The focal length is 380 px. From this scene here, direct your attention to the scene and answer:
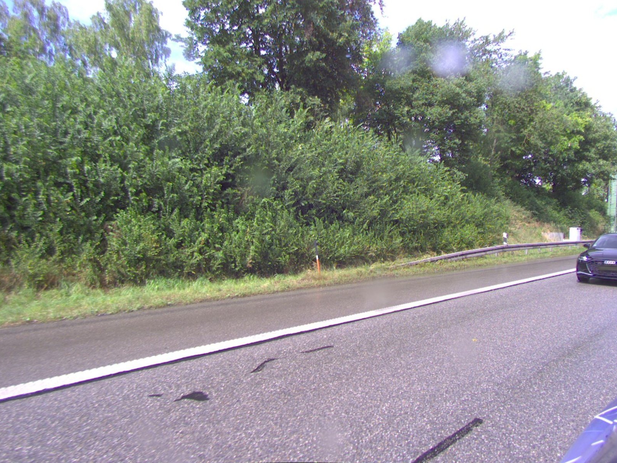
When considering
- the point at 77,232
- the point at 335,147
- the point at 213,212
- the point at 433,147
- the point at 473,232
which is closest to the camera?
the point at 77,232

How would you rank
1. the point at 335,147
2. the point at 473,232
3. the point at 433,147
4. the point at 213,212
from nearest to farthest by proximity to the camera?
the point at 213,212, the point at 335,147, the point at 473,232, the point at 433,147

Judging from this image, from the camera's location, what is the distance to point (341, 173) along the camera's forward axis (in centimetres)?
1720

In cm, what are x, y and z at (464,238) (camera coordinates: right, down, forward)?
(883, 39, 2196)

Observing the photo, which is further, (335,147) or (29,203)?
(335,147)

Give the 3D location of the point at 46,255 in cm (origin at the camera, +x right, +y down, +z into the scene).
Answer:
(-630, 56, 906)

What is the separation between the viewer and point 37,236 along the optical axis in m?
8.75

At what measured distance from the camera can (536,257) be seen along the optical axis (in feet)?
65.9

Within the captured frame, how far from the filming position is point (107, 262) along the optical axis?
947 cm

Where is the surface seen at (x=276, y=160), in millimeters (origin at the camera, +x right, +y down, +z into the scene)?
(-1210, -2614, 14530)

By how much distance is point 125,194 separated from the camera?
35.3 feet

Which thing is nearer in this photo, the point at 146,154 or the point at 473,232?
the point at 146,154

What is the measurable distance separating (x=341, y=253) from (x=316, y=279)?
453 centimetres

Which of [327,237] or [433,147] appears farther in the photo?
[433,147]

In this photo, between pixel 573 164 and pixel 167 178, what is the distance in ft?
127

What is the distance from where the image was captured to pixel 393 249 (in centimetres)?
1741

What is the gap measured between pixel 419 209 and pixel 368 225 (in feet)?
9.98

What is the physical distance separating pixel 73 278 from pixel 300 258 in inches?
274

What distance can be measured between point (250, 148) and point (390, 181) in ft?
25.6

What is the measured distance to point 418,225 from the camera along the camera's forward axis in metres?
18.7

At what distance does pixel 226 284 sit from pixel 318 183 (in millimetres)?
7081

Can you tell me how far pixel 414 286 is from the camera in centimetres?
999

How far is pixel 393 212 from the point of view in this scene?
18.2 m
